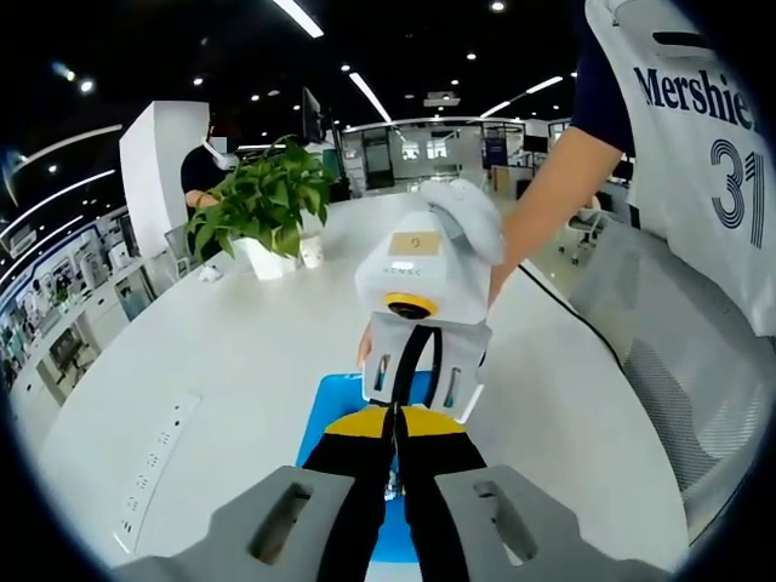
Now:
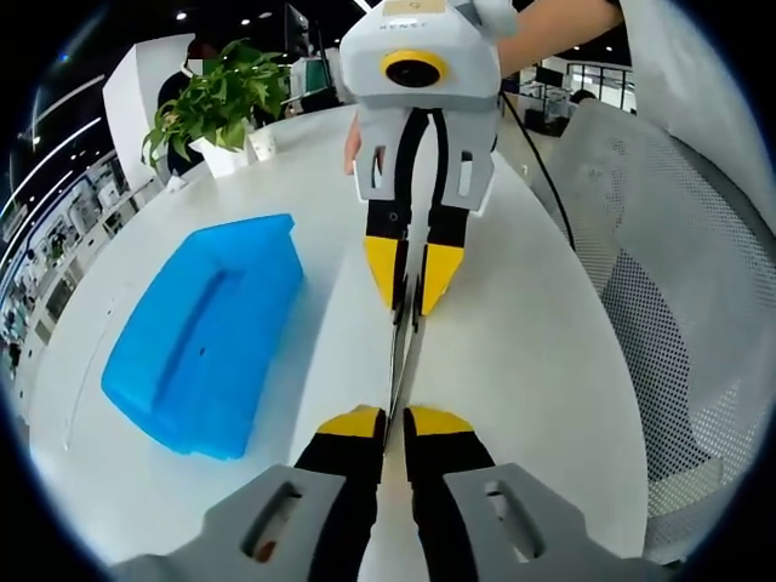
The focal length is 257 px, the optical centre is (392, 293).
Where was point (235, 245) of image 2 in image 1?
hidden
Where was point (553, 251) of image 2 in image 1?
[598, 360]
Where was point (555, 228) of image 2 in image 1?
[595, 339]
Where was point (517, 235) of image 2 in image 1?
[573, 353]
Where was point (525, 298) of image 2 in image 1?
[590, 400]
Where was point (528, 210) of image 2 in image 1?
[574, 327]
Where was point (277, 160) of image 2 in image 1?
[330, 271]
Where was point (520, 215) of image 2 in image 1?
[571, 333]
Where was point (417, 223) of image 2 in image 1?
[507, 355]
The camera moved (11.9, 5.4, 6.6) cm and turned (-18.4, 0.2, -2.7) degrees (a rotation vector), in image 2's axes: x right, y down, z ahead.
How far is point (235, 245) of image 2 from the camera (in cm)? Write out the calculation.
In image 1: hidden, so can't triangulate
Depth ≈ 18.9 cm
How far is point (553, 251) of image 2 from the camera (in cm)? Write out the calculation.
In image 1: (598, 360)
Lens distortion: too large to triangulate
Depth ≈ 19.9 cm
